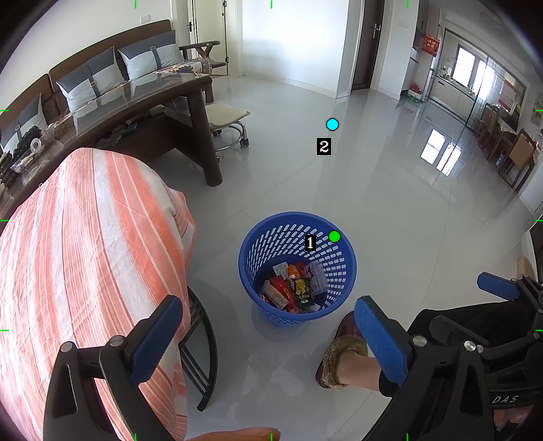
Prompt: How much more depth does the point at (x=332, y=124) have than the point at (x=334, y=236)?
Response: 0.849m.

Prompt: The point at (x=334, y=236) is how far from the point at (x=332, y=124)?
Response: 1.213m.

